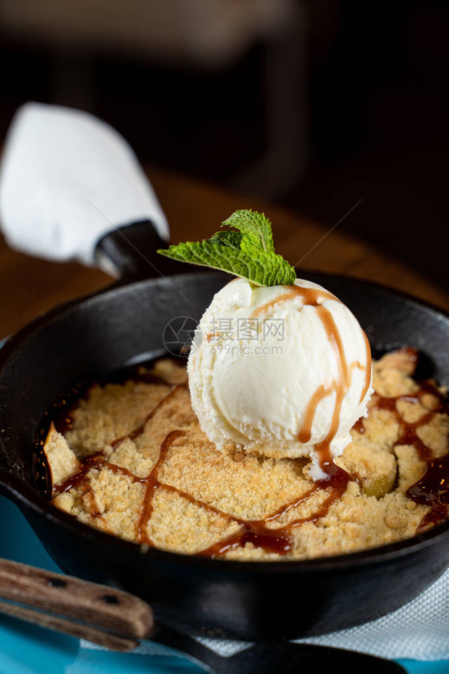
Does the vanilla ice cream scoop at (279, 371) fit in 3 in of space side to side? (Y/N)
=> Y
Guess how far the vanilla ice cream scoop at (279, 371) is from the lens. In inches, please. No need to be exact. Tell me briefly.
=> The vanilla ice cream scoop at (279, 371) sits about 13 in away.
